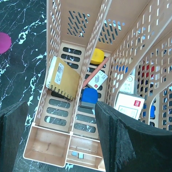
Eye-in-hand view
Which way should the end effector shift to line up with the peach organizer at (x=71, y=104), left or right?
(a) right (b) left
a
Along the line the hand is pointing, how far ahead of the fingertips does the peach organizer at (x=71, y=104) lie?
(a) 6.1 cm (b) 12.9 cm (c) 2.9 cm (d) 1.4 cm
b
